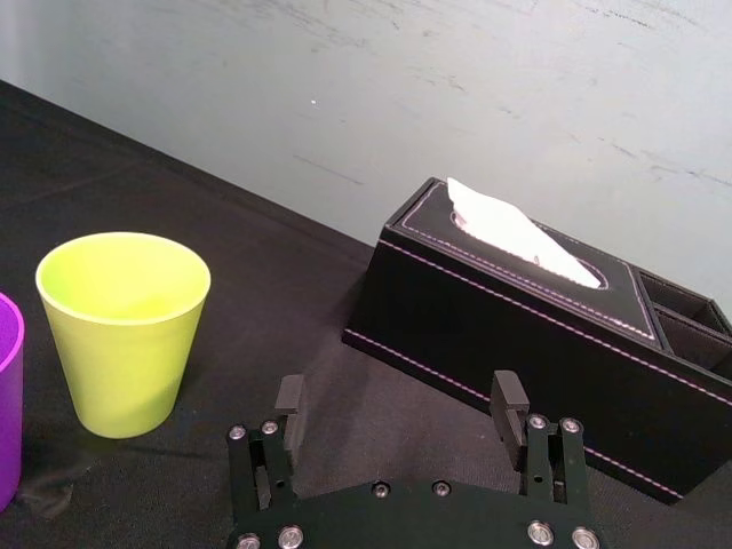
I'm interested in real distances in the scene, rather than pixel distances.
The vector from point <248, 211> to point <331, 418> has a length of 24.0cm.
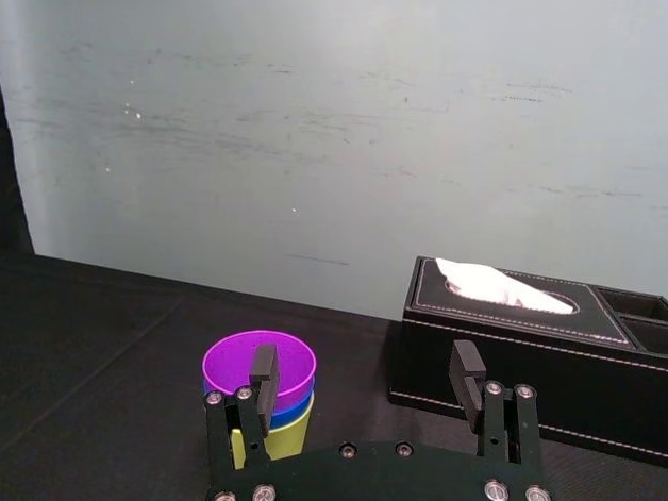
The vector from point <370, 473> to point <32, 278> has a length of 57.8cm.
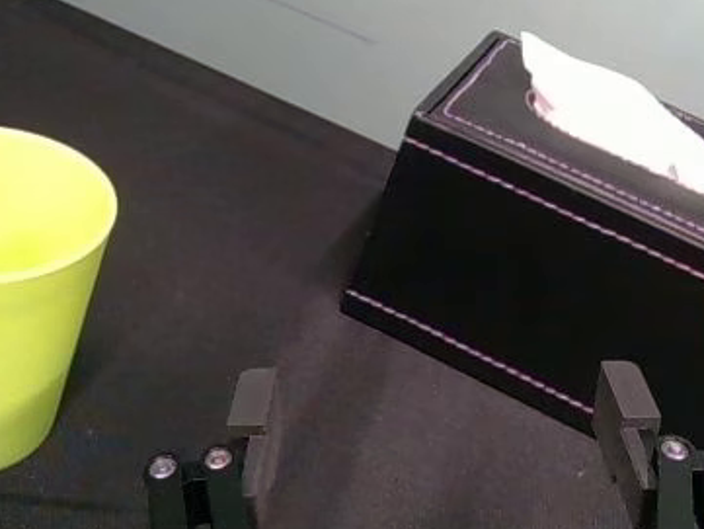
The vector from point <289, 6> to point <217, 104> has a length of 30.9cm.
